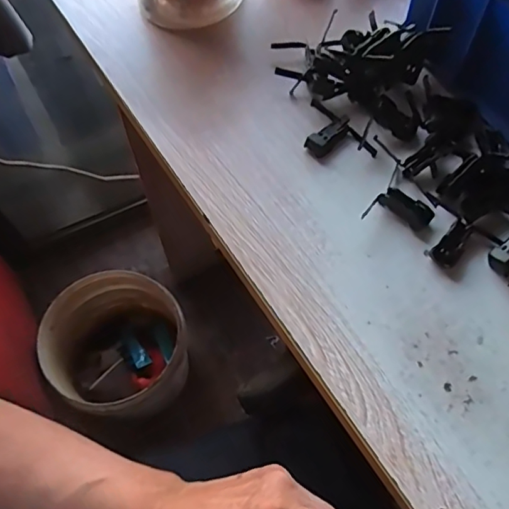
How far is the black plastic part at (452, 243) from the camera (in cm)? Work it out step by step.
Opposite edges: (470, 225), (436, 263)
Real size ~ 4.3 cm
Size in pixels = sqrt((470 - 436)**2 + (263 - 225)**2) = 51 px
Focal length ~ 500 px
Depth = focal length * real size / size in pixels = 500 * 4.3 / 51 = 42.2 cm
